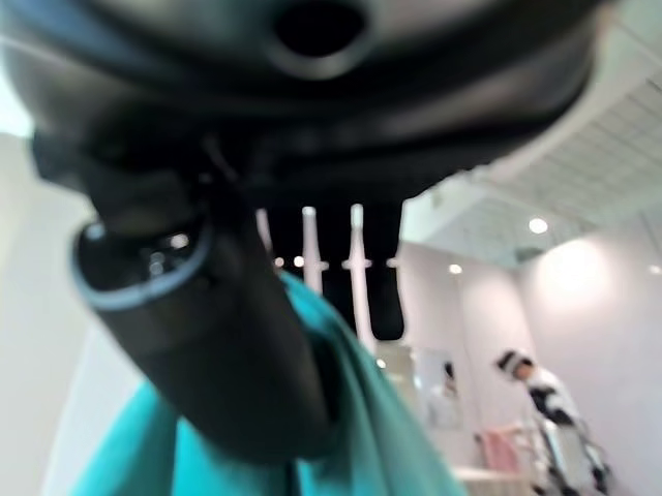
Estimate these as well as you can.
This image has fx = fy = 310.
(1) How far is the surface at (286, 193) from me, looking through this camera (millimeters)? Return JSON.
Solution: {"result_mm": 68}
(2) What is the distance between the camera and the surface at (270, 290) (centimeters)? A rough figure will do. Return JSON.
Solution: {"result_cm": 7}
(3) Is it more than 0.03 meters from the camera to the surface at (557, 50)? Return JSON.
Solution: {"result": true}
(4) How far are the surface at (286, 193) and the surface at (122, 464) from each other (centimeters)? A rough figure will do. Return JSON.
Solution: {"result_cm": 7}
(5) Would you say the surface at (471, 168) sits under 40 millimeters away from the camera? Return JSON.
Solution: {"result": false}
